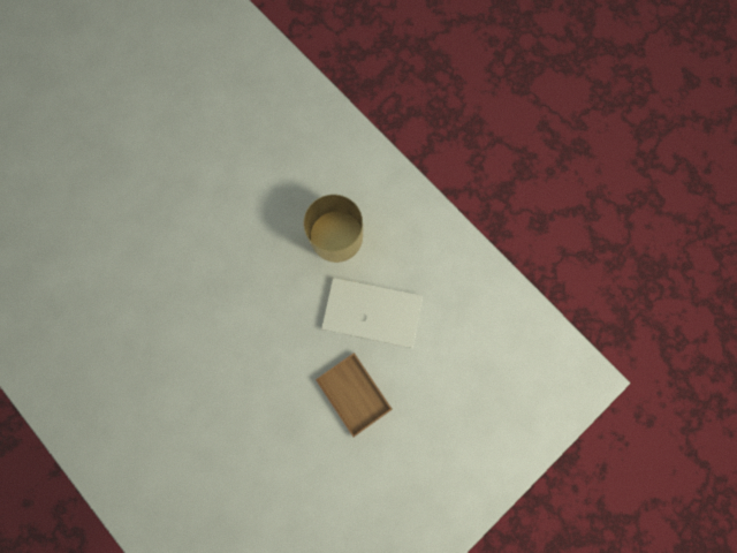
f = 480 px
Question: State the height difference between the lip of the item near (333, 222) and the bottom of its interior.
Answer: ~2.7 inches

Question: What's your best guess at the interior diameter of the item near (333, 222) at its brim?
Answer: ~3.0 inches

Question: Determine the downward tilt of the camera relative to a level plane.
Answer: ~79 degrees

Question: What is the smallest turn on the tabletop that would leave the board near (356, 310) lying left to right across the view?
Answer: ~12 degrees

